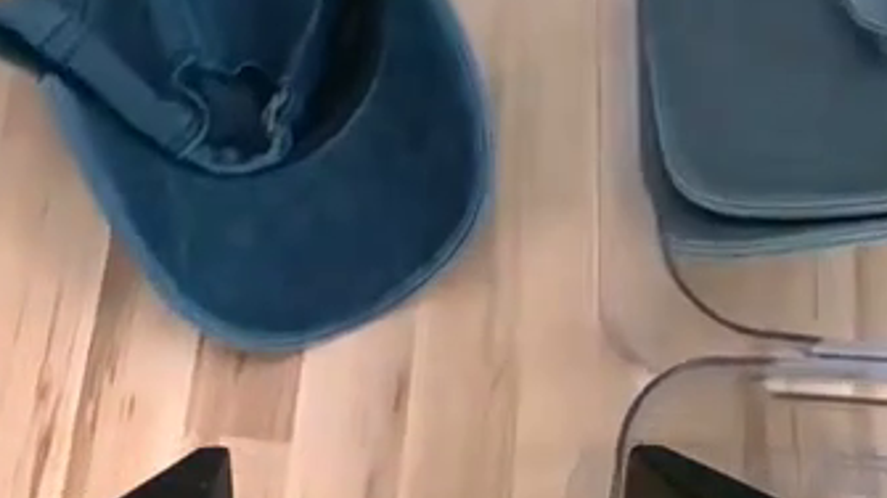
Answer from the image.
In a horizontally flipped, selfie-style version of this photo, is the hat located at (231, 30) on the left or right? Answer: right
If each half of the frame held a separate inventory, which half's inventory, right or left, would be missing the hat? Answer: right
